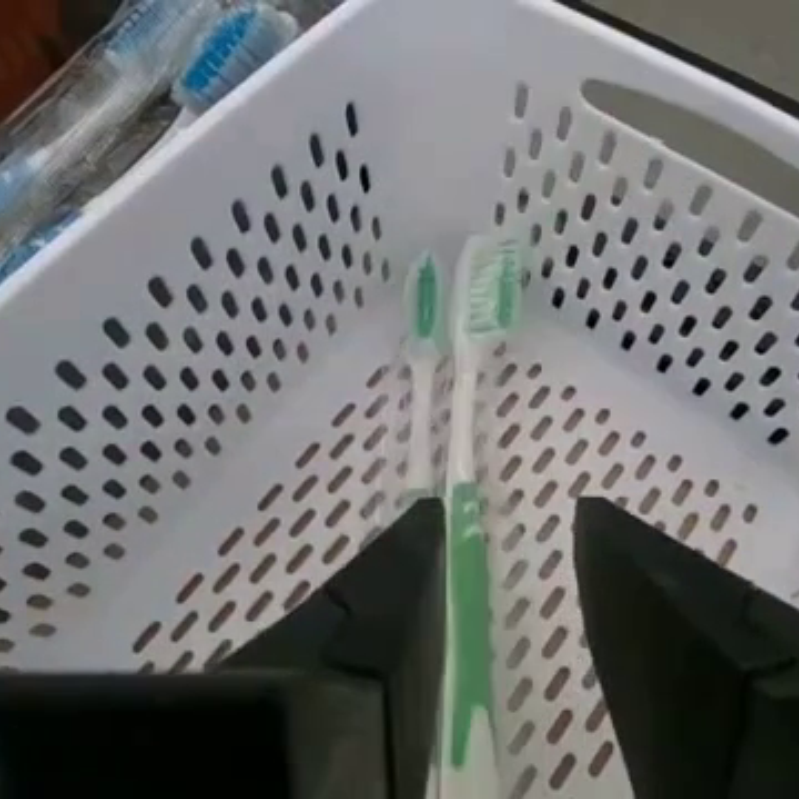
Prompt: With a tolerance of 4 centimeters, is the gripper pointed at the toothbrush at pixel [491, 265]? Reply YES or NO.
Response: YES

Prompt: Along the approach axis only, how far from the fingertips to the toothbrush at pixel [491, 265] in centimetres?
Response: 10.0 centimeters

